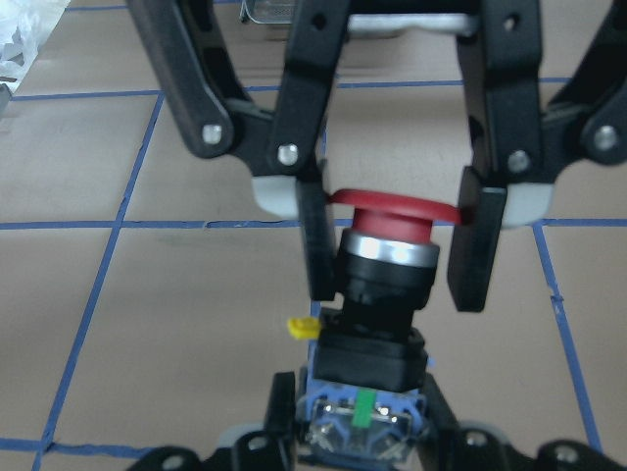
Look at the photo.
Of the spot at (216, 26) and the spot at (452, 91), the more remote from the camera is the spot at (452, 91).
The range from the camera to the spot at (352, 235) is 0.128 m.
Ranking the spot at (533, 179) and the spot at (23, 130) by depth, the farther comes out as the spot at (23, 130).
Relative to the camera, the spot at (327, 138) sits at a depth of 0.591 m.
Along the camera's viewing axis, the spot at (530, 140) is 0.109 m out.
